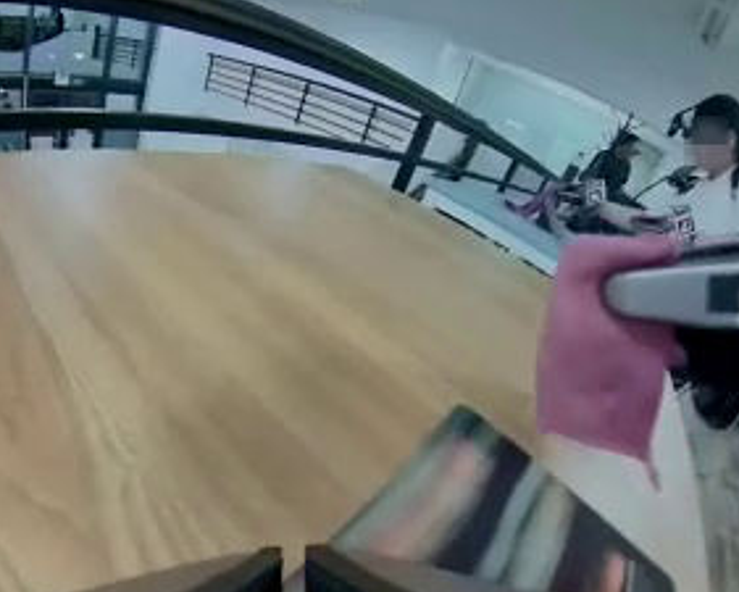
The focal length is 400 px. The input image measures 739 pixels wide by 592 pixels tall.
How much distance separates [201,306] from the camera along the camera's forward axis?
0.791 ft

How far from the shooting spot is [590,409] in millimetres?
232

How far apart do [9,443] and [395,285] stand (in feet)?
1.140

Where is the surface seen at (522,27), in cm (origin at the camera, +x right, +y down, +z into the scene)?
(185.0, -309.9, 427.0)

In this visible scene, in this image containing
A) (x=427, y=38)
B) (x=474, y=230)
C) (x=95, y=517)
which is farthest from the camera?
(x=427, y=38)

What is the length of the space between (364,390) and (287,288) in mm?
115

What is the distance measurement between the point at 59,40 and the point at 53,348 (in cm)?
653.2

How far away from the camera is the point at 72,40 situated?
4.111 meters

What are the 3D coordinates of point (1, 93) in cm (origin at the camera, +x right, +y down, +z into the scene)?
(-471.8, -299.5, 371.1)

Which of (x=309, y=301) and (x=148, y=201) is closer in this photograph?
(x=309, y=301)

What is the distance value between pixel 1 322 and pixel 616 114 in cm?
583.7

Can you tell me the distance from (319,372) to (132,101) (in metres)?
6.847

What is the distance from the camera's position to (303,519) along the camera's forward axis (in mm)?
145

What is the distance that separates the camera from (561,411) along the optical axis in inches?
9.34

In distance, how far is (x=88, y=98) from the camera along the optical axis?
4.690m

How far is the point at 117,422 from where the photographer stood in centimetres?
14.2

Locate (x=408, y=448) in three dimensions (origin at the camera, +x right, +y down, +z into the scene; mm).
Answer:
(24, 83, 209)

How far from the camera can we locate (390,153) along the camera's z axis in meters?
1.319

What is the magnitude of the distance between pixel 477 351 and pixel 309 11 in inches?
256.30

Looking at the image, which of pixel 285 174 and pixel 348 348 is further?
pixel 285 174

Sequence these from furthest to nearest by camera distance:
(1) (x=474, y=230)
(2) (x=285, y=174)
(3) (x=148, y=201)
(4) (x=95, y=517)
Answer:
(1) (x=474, y=230) → (2) (x=285, y=174) → (3) (x=148, y=201) → (4) (x=95, y=517)

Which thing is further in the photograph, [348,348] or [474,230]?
[474,230]

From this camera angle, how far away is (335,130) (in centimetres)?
568.3
